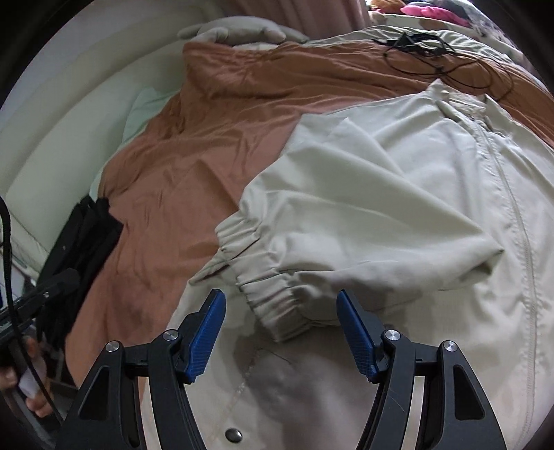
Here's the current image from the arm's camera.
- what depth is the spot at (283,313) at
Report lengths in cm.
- Approx. 14.1 cm.
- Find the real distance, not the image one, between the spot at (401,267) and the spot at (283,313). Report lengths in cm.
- Approx. 8.7 cm.
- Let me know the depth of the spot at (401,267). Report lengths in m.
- Approx. 0.125 m.
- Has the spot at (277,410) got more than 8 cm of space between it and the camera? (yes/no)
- Yes.
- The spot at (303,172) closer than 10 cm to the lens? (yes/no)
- No.
